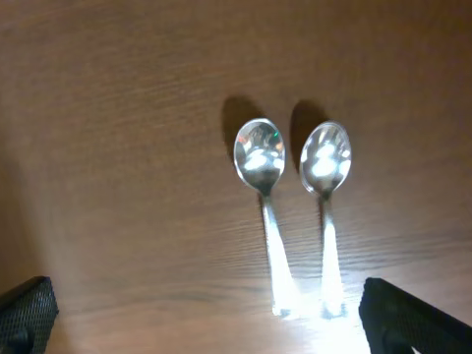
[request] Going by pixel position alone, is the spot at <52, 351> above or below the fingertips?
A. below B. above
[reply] A. below
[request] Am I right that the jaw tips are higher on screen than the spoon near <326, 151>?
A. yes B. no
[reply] B. no
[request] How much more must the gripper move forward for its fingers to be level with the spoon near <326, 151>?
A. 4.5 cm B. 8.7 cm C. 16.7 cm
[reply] C. 16.7 cm
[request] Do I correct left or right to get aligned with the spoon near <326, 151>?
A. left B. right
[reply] B. right
